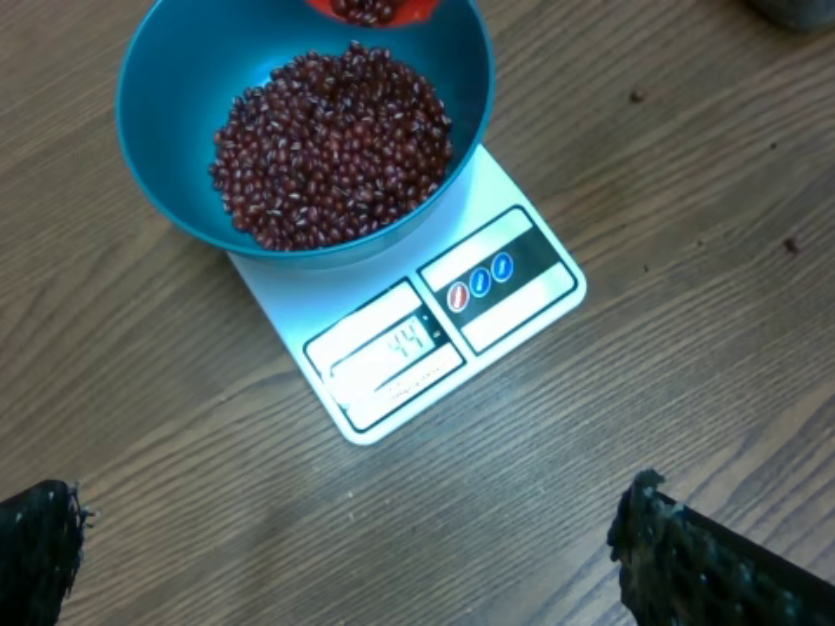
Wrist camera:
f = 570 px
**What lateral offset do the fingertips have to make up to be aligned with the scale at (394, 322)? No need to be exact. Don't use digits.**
right two centimetres

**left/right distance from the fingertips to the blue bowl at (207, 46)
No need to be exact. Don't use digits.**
left eight centimetres

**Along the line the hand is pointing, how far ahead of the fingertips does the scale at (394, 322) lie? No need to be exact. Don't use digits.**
twenty centimetres

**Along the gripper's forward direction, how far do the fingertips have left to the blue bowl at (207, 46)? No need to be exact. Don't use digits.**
twenty-five centimetres

